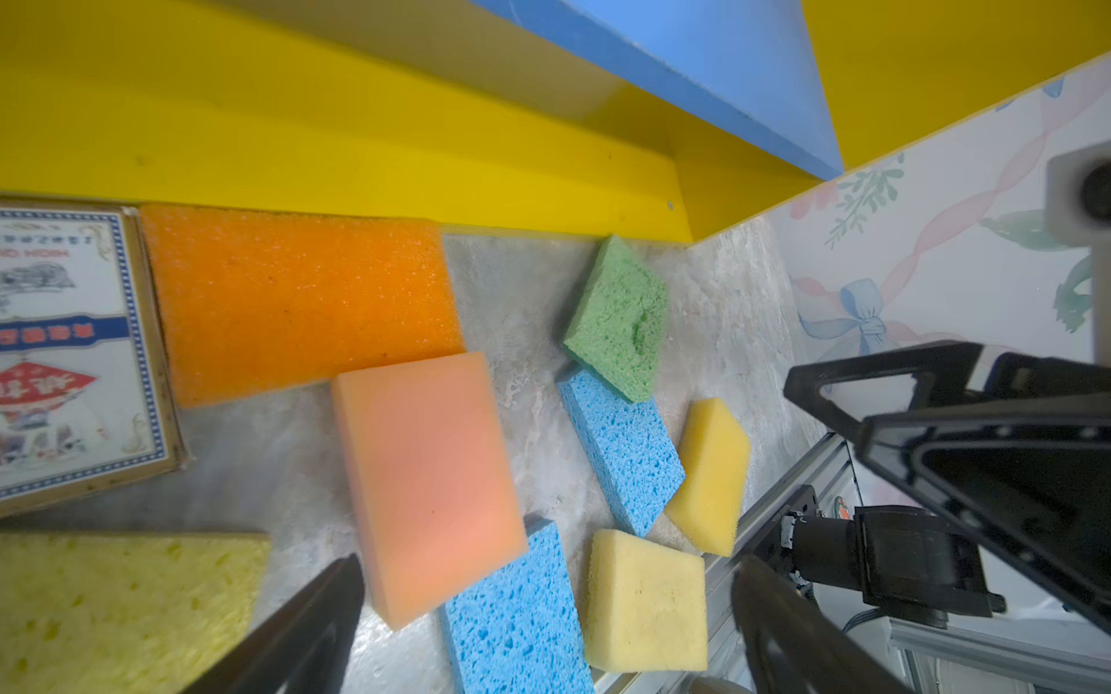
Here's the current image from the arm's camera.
Rotate the picture 90 degrees clockwise. Does the bright yellow sponge at <715, 449> end up above or below the orange sponge at <295, 299>? below
To crop this photo so the orange sponge at <295, 299> is cut out but the bright yellow sponge at <715, 449> stays in, which side should be trimmed: right or left? left
